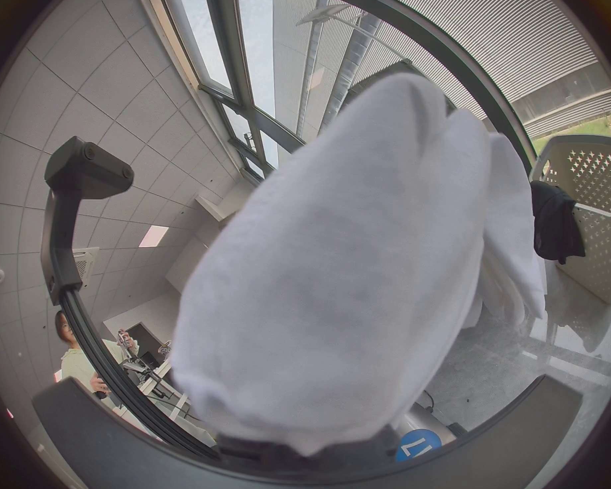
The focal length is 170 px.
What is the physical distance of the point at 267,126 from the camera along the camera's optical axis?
1689 mm

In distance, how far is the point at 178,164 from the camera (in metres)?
2.475

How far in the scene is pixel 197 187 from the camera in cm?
348.2

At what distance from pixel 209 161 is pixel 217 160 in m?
0.248

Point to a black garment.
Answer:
[555, 219]

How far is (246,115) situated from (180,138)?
1.368 metres

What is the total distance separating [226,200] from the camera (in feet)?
15.231

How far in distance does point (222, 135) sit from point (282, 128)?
2024mm

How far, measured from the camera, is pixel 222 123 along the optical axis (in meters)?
2.567

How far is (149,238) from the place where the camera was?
9.925 ft

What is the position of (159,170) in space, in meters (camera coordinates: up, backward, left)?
(1.210, -2.185, 2.401)

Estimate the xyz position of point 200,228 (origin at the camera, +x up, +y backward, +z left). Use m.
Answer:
(0.494, -4.813, 3.231)

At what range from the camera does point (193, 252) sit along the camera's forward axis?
15.799 feet

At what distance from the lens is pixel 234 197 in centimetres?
465.8
